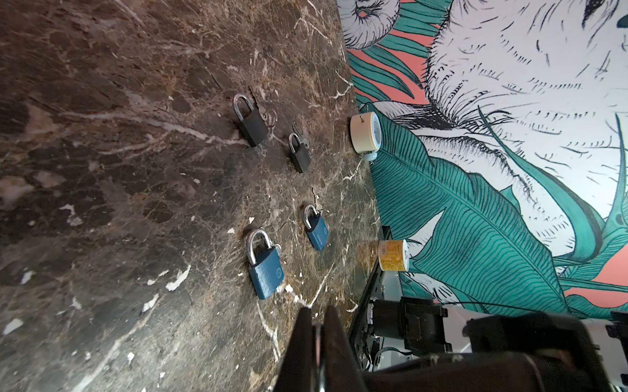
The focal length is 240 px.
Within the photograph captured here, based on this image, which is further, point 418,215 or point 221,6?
point 418,215

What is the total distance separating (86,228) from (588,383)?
9.32 inches

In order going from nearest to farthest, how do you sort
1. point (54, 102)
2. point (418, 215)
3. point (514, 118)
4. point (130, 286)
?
point (54, 102)
point (130, 286)
point (514, 118)
point (418, 215)

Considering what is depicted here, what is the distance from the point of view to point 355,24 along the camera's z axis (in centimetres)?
63.5

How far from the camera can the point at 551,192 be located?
1.837 feet

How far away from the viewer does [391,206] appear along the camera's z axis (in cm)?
74.2

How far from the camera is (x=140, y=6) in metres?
0.176

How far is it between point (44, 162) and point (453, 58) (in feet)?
2.332

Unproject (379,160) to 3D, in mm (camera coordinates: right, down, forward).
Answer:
(195, -100, 717)

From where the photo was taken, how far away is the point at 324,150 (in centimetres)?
42.3

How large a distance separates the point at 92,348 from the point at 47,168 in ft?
0.315

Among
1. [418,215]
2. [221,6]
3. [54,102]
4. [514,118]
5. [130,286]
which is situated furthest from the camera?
[418,215]

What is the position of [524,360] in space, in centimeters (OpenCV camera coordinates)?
(7.5, 5.5, 8.9)

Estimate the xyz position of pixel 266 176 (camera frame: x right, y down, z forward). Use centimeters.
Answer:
(-5.6, -2.3, 28.4)

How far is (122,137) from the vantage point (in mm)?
160

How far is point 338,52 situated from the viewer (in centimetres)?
53.6

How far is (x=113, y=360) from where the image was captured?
0.150 m

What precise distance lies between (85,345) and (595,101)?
822 mm

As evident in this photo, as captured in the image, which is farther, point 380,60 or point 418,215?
point 418,215

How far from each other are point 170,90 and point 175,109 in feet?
0.047

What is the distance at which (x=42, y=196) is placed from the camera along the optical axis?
12.7 cm

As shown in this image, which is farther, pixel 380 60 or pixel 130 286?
pixel 380 60

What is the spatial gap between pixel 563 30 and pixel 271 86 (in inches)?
24.11
